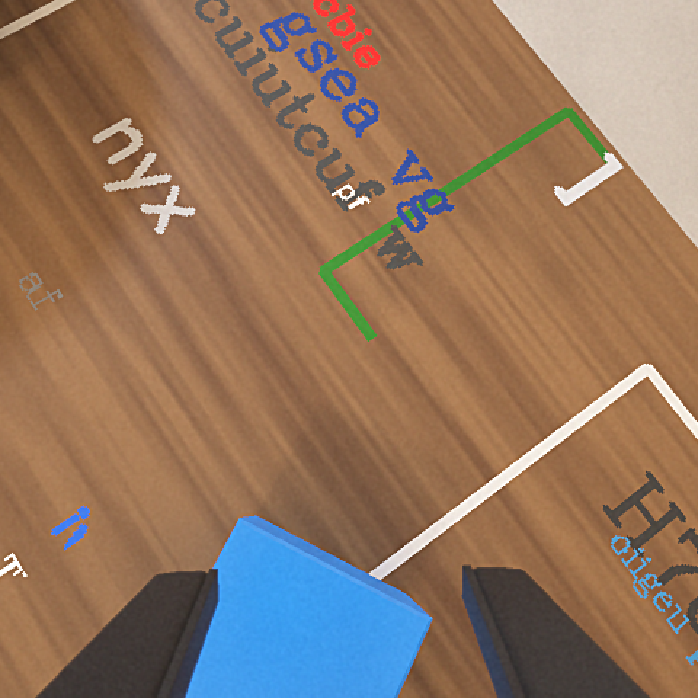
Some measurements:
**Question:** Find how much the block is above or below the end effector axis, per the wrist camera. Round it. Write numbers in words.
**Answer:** three centimetres down

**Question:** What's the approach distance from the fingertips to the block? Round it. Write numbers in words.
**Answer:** four centimetres

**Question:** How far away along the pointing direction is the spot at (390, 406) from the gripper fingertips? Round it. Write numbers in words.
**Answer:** eleven centimetres

